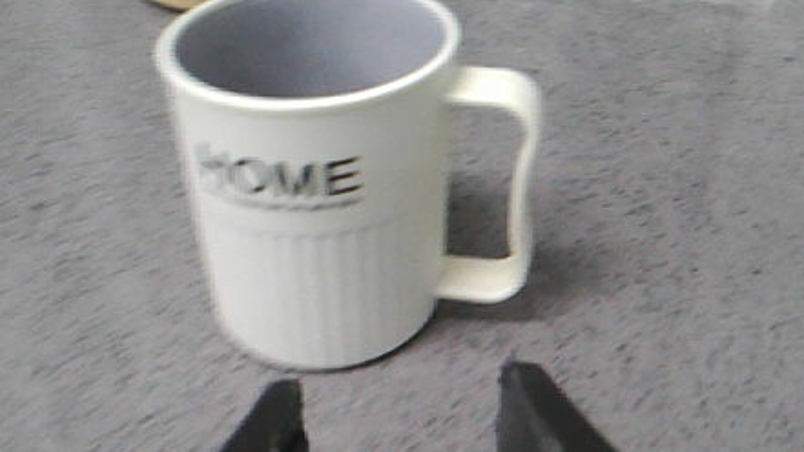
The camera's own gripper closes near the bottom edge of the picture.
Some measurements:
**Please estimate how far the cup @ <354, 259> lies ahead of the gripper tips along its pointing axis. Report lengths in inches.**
around 5 inches

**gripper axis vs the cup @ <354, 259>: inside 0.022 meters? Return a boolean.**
false

